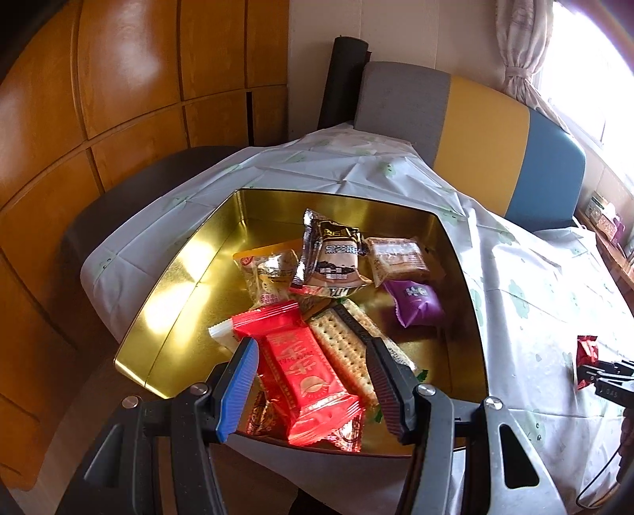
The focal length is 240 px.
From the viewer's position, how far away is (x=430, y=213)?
282 millimetres

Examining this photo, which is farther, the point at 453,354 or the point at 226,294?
the point at 226,294

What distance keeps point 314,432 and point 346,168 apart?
477 mm

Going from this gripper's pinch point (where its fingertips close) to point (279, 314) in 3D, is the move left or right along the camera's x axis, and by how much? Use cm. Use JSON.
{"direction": "left", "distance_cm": 2.7}

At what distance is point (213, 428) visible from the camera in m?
0.06

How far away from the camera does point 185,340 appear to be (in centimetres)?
20.7

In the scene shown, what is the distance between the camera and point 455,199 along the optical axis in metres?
0.42

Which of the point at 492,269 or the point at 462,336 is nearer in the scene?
the point at 462,336

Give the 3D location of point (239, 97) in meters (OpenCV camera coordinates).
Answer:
(-0.326, -0.815, 0.857)

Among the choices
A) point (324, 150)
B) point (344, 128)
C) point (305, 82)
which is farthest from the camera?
point (305, 82)

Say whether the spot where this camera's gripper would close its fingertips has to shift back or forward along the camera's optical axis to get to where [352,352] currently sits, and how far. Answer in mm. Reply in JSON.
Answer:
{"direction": "forward", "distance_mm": 51}

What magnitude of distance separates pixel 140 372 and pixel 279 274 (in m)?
0.17

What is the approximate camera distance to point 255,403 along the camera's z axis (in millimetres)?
160

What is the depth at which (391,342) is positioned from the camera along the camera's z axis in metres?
0.19

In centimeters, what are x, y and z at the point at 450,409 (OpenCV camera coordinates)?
(4.5, 4.3, 6.1)

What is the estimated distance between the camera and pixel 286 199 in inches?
12.38

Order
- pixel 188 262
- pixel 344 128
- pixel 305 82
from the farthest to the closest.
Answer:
pixel 305 82 > pixel 344 128 > pixel 188 262

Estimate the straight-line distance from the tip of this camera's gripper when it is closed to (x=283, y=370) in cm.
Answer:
4.5

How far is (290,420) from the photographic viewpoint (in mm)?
134

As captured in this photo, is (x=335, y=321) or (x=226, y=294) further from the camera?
(x=226, y=294)

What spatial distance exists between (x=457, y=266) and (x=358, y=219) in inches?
5.76

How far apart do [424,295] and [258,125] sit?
48.54 inches

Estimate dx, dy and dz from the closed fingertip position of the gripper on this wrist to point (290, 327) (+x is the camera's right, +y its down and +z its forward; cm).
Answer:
(-1.7, 0.7, 6.8)

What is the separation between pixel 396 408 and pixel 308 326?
133mm

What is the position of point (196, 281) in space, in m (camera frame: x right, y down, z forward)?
(-0.130, 0.005, 0.255)

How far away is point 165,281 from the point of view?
0.654ft
